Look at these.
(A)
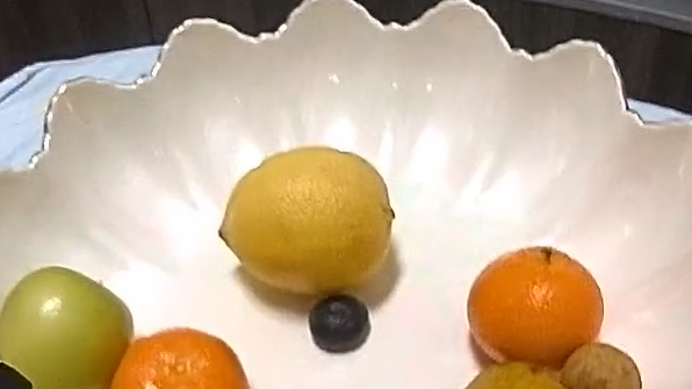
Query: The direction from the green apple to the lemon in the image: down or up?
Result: up
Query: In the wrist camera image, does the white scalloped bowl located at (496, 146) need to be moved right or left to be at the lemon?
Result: left
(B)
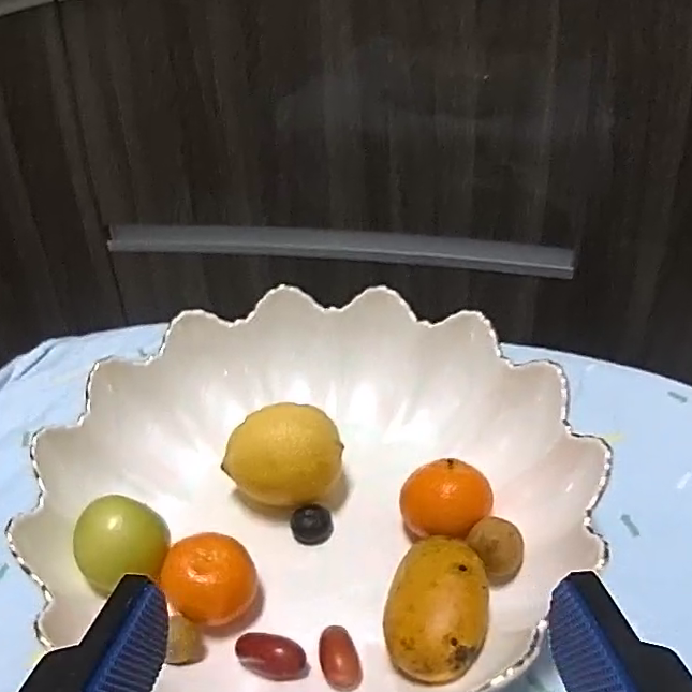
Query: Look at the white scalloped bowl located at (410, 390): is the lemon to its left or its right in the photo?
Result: left
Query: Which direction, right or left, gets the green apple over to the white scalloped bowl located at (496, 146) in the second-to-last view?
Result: right
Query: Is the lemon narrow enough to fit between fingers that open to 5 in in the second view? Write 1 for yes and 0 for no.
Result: 1
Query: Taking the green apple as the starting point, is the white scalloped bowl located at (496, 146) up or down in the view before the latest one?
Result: up
